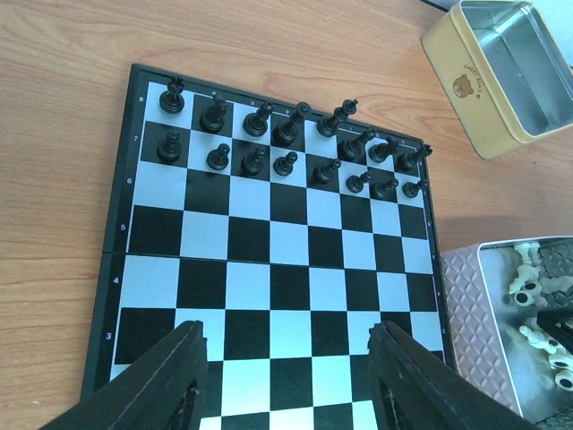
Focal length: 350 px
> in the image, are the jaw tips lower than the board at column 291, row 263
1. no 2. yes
2
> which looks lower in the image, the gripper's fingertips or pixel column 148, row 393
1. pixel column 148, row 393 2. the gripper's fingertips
1
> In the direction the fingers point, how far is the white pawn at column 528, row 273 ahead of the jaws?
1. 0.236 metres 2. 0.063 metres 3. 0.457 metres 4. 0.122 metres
1
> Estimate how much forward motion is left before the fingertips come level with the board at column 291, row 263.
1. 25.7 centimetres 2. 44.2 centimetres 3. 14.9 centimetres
3
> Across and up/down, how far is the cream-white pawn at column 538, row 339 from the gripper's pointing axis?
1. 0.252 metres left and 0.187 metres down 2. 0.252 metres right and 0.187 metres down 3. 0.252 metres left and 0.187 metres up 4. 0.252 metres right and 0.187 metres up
2
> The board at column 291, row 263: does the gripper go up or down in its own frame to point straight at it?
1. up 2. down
2
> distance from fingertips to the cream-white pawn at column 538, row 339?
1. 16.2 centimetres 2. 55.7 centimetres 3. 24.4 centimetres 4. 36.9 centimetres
4
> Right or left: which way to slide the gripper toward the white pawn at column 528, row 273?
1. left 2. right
2
